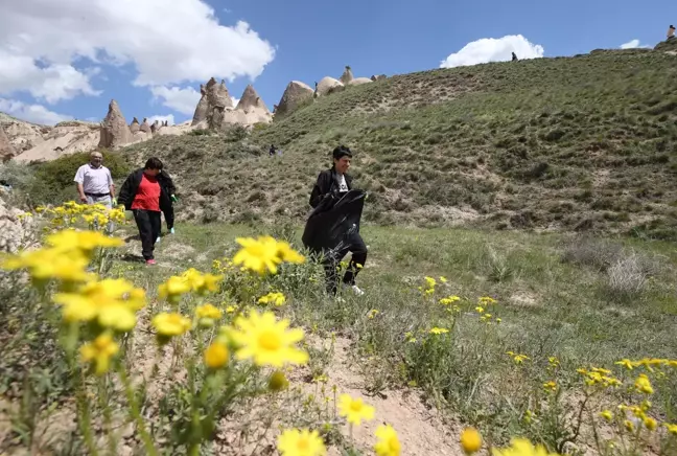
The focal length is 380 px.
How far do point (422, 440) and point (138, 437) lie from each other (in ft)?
4.63

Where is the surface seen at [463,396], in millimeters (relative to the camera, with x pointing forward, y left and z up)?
(2379, -783, -1058)

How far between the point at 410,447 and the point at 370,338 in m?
0.99

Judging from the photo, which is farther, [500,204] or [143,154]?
[143,154]

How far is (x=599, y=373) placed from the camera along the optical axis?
213cm

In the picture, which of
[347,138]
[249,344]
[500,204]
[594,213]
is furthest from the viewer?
[347,138]

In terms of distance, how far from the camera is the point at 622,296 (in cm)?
623

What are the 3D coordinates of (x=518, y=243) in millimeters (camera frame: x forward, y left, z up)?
(9609, -4564, -384)

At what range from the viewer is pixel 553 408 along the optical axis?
204 cm

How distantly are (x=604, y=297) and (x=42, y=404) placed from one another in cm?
742

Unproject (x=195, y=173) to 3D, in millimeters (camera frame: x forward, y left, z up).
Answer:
(20094, 7551, 2904)

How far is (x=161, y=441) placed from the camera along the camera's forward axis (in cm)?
131

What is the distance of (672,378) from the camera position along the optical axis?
3.21 meters

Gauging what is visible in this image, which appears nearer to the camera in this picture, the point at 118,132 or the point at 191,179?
the point at 191,179

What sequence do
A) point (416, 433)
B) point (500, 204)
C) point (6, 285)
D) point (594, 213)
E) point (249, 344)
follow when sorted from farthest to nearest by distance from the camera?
point (500, 204) > point (594, 213) > point (416, 433) > point (6, 285) > point (249, 344)

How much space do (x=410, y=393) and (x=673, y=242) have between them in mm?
10730

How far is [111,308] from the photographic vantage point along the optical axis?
758 mm

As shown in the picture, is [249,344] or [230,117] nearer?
[249,344]

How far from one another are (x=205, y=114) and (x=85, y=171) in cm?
5272

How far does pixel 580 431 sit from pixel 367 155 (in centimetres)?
1751

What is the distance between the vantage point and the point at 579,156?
15.3m

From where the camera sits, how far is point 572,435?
7.47 ft

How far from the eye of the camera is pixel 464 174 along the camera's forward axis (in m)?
16.1
